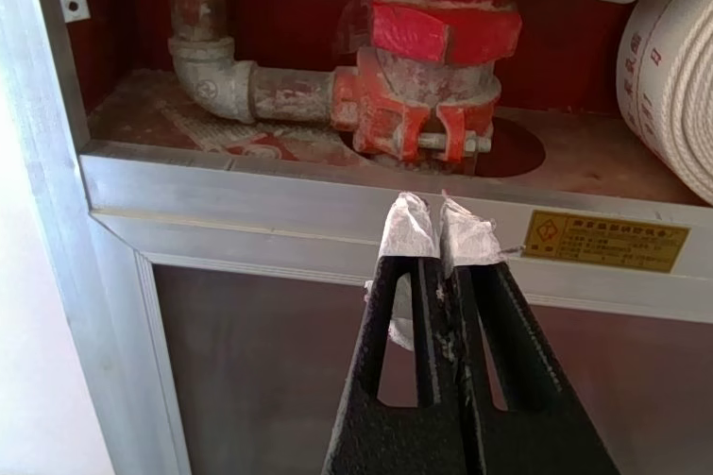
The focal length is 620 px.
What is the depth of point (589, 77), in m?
0.445
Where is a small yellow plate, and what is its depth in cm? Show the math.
Position in the image: (605, 240)
Edges: (527, 232), (680, 250)
Span in the image = sqrt((680 - 527)^2 + (250 - 232)^2) = 154 px
Physical span: about 8.8 cm
Distance from the camera = focal length * physical span / span in the image = 620 * 8.8 / 154 = 35.4 cm
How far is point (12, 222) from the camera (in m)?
0.651
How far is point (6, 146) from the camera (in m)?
0.594
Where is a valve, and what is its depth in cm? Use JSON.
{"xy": [440, 42], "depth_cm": 33.0}
